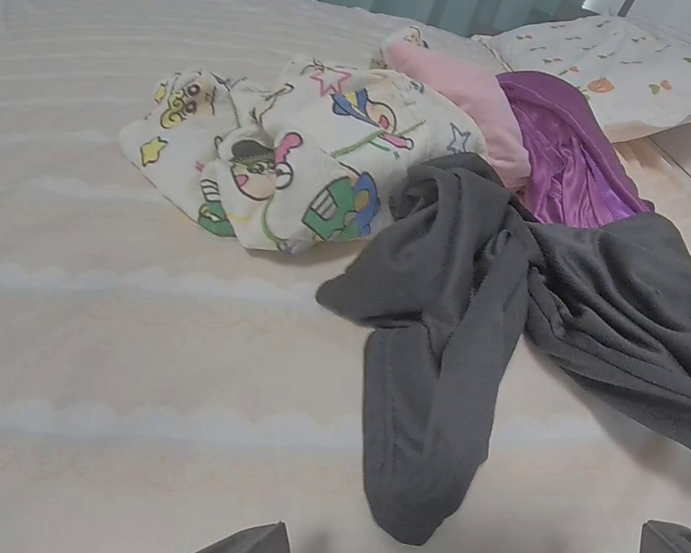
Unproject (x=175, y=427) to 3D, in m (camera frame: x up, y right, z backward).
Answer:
(-0.058, -0.072, -0.151)

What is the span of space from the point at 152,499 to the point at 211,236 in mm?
147

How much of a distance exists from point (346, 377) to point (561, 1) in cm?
170.7

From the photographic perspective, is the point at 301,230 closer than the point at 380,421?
No

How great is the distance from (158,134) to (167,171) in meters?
0.041

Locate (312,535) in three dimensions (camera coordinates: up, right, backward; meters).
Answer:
(-0.094, -0.017, -0.127)

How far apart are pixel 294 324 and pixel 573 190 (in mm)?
237

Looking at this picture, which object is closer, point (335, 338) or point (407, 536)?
point (407, 536)

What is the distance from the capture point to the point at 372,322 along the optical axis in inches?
7.94

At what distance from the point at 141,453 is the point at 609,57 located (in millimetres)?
966

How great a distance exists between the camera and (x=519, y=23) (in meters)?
1.306

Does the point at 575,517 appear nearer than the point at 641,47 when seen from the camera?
Yes

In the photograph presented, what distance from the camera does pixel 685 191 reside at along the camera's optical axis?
1.735 ft

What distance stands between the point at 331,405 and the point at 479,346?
0.071m

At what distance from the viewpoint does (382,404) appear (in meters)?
0.162

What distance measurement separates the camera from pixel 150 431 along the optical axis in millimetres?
148

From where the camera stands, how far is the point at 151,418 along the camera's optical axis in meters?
0.153

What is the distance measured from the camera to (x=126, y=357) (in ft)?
0.559

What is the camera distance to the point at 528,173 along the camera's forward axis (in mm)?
293

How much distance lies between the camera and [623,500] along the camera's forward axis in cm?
14.0

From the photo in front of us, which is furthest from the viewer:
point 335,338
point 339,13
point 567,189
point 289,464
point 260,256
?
point 339,13

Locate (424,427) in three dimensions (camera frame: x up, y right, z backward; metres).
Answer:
(-0.059, 0.029, -0.143)

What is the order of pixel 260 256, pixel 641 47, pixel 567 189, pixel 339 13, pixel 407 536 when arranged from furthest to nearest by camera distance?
pixel 339 13 → pixel 641 47 → pixel 567 189 → pixel 260 256 → pixel 407 536
